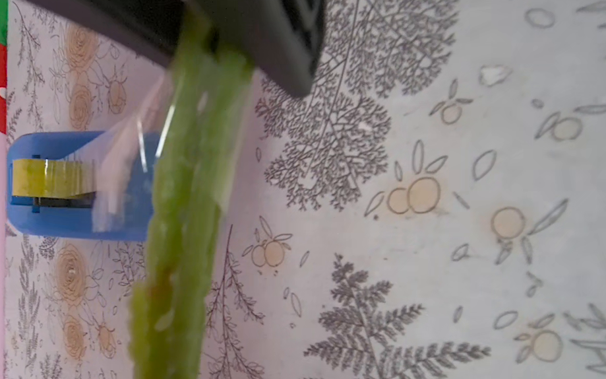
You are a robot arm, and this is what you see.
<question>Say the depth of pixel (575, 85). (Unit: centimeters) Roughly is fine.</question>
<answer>The depth is 15 cm.</answer>
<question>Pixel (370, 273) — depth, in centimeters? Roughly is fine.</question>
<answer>The depth is 17 cm.</answer>
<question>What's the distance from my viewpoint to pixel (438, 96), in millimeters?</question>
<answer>Estimated at 162 mm.</answer>
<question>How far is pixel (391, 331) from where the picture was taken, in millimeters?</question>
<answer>Roughly 165 mm from the viewpoint.</answer>
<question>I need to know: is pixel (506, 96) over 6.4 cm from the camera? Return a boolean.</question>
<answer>true</answer>
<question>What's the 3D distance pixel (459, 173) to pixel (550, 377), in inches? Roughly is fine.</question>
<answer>About 2 in.</answer>
